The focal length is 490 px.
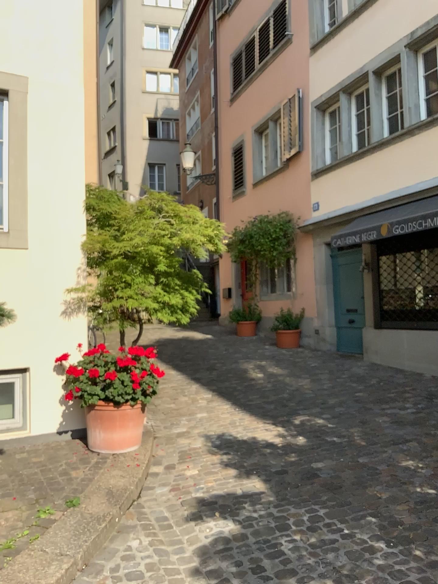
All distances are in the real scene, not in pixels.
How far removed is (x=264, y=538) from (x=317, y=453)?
54.0 inches

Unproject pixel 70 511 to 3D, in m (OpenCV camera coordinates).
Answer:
(-0.87, 1.29, 2.87)

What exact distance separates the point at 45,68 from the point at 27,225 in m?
1.45

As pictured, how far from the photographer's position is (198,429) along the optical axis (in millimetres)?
4809

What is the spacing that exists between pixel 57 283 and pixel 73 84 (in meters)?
1.83

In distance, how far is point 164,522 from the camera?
2.94 meters

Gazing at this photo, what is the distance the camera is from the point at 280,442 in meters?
4.30

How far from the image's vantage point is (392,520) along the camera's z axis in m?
2.88

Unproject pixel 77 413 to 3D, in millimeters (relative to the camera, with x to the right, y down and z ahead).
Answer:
(-1285, 1107, 4426)

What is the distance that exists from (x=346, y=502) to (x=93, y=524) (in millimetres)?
1561

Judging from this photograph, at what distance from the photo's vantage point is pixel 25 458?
3713 mm

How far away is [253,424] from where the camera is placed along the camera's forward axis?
4.91 meters

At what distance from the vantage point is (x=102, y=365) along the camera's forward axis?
4031mm

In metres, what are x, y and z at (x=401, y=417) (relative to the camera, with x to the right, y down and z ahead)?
(1.84, 1.29, 4.96)

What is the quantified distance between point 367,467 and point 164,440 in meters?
1.80

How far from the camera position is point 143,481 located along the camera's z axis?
3.51 metres

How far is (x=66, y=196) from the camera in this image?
4449 millimetres

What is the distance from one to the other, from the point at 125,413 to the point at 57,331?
1.02m
